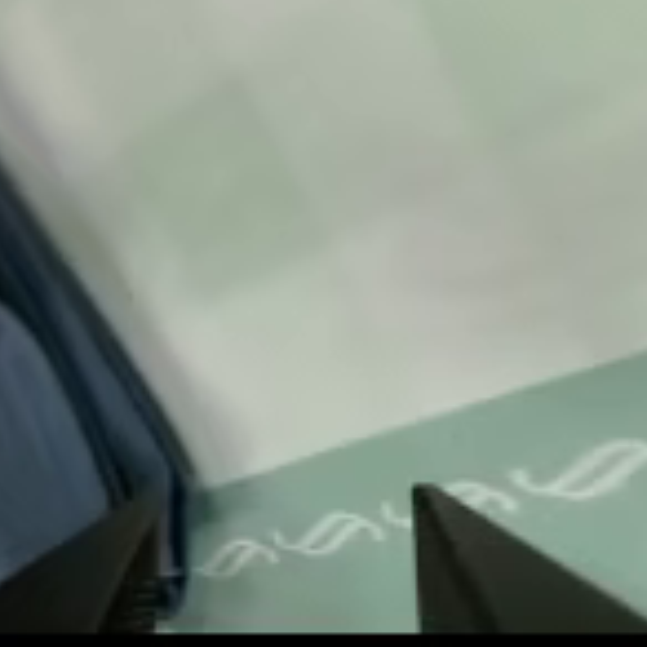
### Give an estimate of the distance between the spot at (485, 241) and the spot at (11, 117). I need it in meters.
0.131 meters

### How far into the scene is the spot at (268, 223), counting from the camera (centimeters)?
22.6 centimeters

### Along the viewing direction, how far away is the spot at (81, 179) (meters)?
0.252 meters

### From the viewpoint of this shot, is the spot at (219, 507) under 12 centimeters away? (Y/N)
N

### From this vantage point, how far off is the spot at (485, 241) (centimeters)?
19.9 centimeters

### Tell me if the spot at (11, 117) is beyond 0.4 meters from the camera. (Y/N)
N

